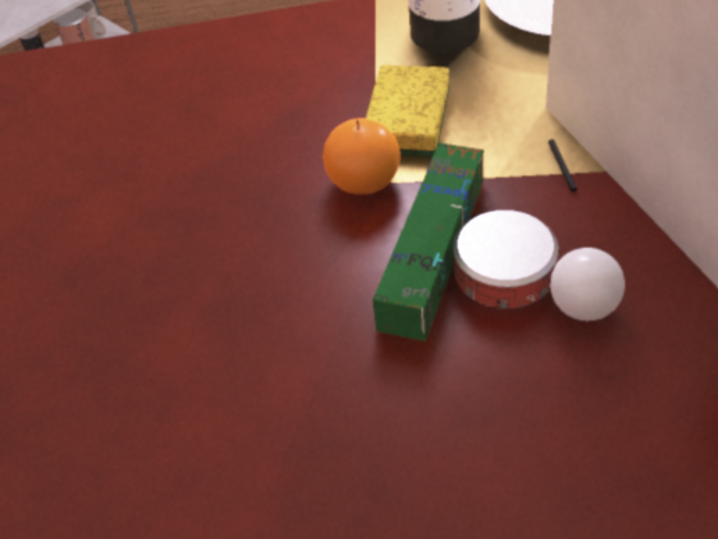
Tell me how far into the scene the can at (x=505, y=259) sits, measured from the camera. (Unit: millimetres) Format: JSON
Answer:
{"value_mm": 769}
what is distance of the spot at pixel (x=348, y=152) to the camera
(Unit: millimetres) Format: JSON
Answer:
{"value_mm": 839}
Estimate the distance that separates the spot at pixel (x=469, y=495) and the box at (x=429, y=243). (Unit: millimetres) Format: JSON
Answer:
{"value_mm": 210}
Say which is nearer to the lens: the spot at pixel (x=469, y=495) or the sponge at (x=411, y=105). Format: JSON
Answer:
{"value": "spot at pixel (x=469, y=495)"}
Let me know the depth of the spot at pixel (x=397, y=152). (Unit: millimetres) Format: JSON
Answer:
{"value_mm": 858}
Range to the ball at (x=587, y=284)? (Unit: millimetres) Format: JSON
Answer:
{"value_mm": 725}
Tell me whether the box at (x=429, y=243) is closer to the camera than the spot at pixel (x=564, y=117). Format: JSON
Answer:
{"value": true}
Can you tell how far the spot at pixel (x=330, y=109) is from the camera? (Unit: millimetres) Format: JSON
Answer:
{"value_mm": 973}
